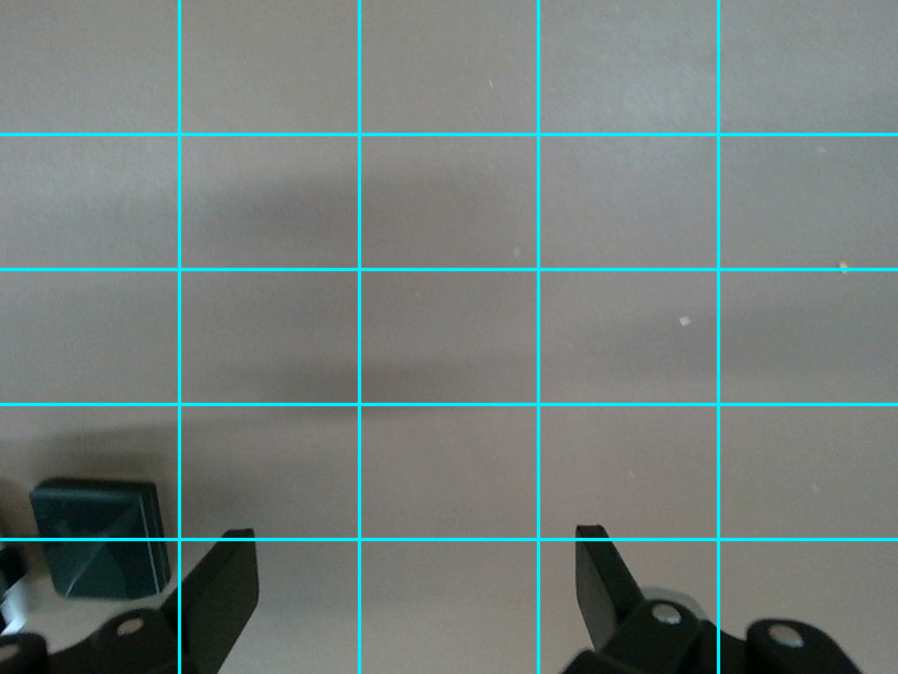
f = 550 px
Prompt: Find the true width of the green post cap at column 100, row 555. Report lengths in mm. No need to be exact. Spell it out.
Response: Seventy-seven millimetres.

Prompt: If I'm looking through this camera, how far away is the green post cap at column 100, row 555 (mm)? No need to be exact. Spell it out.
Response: Three hundred forty-four millimetres.

